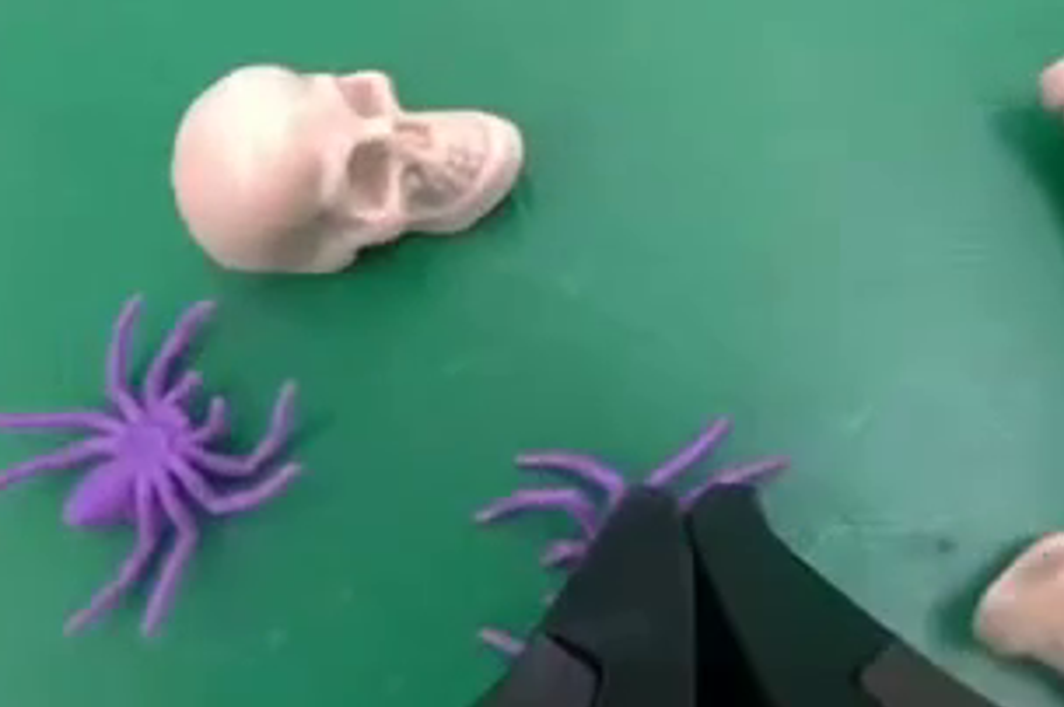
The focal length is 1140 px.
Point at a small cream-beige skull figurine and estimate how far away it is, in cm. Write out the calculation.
Pixel: (313, 169)
Edges: (173, 169), (519, 169)
Size in the image = 519 − 173 = 346 px
Real size ≈ 3.4 cm
Distance = focal length × real size / size in the image = 1140 × 3.4 / 346 = 11.2 cm
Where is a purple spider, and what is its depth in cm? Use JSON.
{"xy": [152, 449], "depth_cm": 11.5}
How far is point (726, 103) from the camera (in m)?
0.121
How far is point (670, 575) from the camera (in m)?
0.084
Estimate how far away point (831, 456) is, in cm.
11.2
